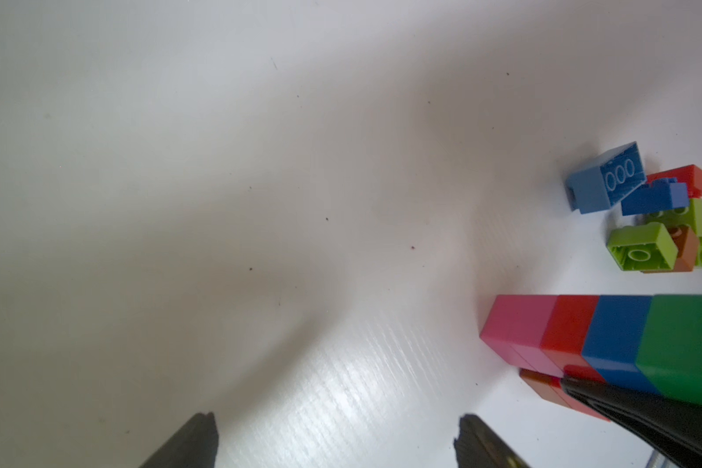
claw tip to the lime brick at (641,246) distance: 11.3 inches
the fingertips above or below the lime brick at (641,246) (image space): below
